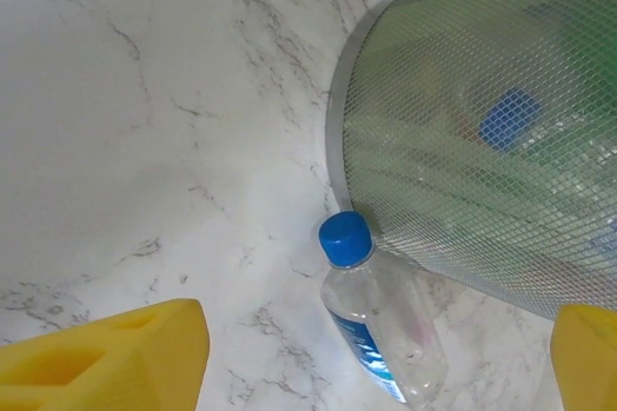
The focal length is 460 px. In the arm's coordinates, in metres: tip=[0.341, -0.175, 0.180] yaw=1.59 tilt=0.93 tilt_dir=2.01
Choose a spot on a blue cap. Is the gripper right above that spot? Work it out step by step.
Blue cap: at (344, 233)
Spot straight below the gripper: (87, 202)
Error right in the picture ~ 0.122 m
Error up in the picture ~ -0.033 m
Picture right, in the arm's axes = (cos(yaw), sin(yaw)) = (cos(1.59), sin(1.59)) = (-0.019, 1.000)
Picture up, in the arm's axes = (-sin(yaw), cos(yaw)) = (-1.000, -0.019)
Move = error right * picture right + error up * picture up = 0.122 * (-0.019, 1.000) + (-0.033) * (-1.000, -0.019) = (0.031, 0.123) m
Goal = tip + move = (0.341, -0.175) + (0.031, 0.123) = (0.372, -0.052) m
Length of the move = sqrt(0.031**2 + 0.123**2) = 0.127 m
Lined up (within 0.02 m)? 0.127 >= 0.02, so no
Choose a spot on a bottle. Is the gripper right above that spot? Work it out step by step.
Bottle: at (372, 300)
Spot straight below the gripper: (87, 202)
Error right in the picture ~ 0.133 m
Error up in the picture ~ -0.076 m
Picture right, in the arm's axes = (cos(yaw), sin(yaw)) = (cos(1.59), sin(1.59)) = (-0.019, 1.000)
Picture up, in the arm's axes = (-sin(yaw), cos(yaw)) = (-1.000, -0.019)
Move = error right * picture right + error up * picture up = 0.133 * (-0.019, 1.000) + (-0.076) * (-1.000, -0.019) = (0.073, 0.134) m
Goal = tip + move = (0.341, -0.175) + (0.073, 0.134) = (0.414, -0.041) m
Length of the move = sqrt(0.073**2 + 0.134**2) = 0.153 m
Lined up (within 0.02 m)? 0.153 >= 0.02, so no
